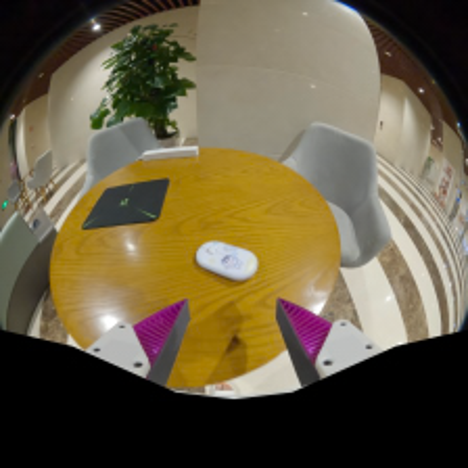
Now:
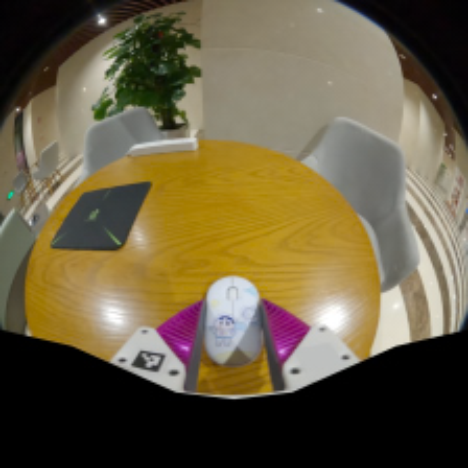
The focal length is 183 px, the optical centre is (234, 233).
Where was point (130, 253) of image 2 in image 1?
[164, 222]
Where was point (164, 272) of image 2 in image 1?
[192, 229]
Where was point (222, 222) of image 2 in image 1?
[226, 201]
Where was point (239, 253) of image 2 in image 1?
[240, 217]
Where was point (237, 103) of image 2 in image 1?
[226, 115]
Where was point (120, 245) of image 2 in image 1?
[155, 218]
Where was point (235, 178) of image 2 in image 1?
[231, 175]
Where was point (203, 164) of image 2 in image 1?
[206, 165]
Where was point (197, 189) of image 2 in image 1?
[205, 182]
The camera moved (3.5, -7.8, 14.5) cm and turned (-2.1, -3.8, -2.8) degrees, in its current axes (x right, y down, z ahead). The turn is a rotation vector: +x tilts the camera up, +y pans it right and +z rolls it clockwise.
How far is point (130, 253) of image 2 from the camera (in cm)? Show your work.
Match in image 1: (164, 222)
Lens distortion: too large to triangulate
Depth ≈ 25.3 cm
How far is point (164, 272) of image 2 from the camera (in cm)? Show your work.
Match in image 1: (192, 229)
Lens distortion: too large to triangulate
Depth ≈ 23.4 cm
